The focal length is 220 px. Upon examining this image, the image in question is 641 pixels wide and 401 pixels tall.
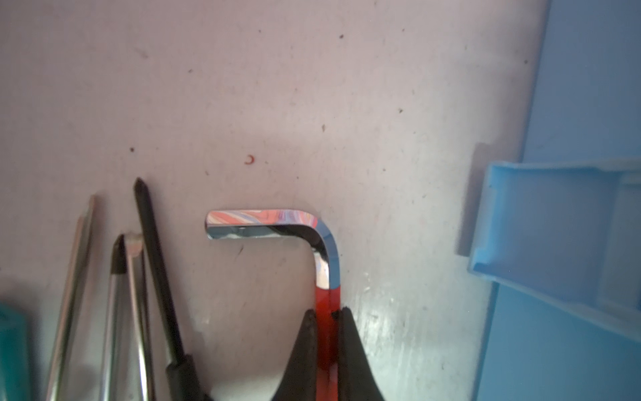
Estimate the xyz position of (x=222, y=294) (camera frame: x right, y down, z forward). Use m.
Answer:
(-0.041, 0.037, 0.092)

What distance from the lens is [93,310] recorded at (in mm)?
85

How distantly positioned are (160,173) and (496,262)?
0.143m

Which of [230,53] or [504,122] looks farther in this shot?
[504,122]

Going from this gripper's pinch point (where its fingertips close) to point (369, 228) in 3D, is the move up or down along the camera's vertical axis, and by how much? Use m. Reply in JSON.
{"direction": "up", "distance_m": 0.038}

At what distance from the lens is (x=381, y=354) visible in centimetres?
10.5

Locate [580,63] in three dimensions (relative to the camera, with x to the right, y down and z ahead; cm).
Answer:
(10.3, -5.0, 9.0)

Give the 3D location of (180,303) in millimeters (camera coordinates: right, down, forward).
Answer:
(-57, 40, 89)

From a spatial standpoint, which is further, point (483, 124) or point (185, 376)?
point (483, 124)

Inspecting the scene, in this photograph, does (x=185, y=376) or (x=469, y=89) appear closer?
(x=185, y=376)

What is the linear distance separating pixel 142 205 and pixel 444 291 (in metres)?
0.135

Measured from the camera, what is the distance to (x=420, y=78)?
3.95 inches

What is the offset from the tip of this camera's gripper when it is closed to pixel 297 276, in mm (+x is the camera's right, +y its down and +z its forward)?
(-10, -19, 3)

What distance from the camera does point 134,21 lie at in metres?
0.082

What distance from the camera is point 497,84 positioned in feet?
0.351

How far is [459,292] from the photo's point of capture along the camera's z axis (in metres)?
0.110

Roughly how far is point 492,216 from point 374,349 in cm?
7.8

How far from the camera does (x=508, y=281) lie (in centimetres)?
9.1

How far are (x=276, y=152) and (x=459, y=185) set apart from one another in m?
0.087

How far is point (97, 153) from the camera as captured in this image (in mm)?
82

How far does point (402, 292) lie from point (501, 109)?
9.5 centimetres

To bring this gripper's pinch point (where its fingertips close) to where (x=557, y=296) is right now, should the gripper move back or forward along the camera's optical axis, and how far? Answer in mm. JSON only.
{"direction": "back", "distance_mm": 17}

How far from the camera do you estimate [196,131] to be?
87 mm

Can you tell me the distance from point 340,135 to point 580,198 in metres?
0.086

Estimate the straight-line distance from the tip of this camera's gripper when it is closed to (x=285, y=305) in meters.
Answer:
0.017
